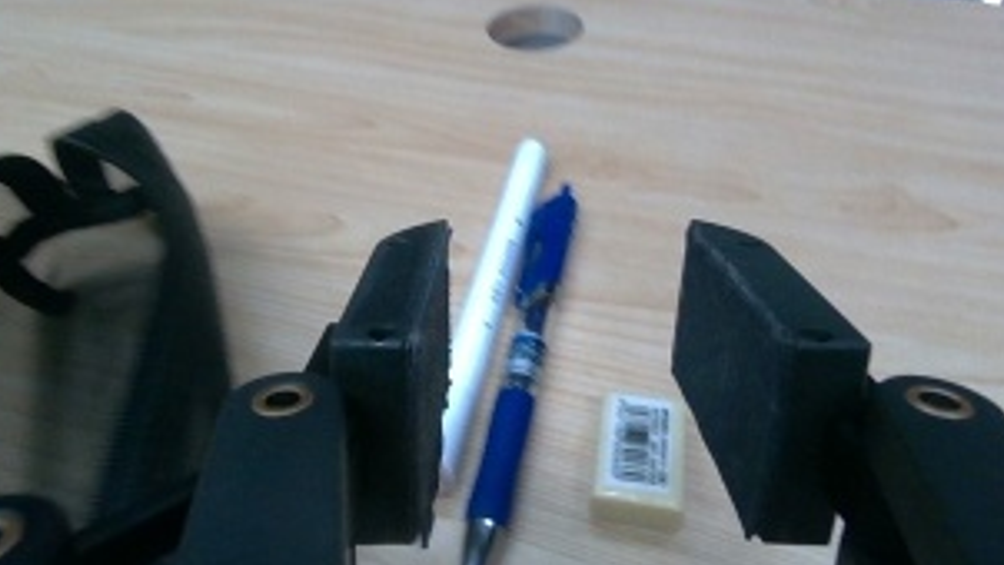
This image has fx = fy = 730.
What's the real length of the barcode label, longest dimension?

Approximately 0.023 m

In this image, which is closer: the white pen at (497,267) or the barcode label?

The barcode label

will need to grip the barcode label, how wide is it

Approximately 0.014 m

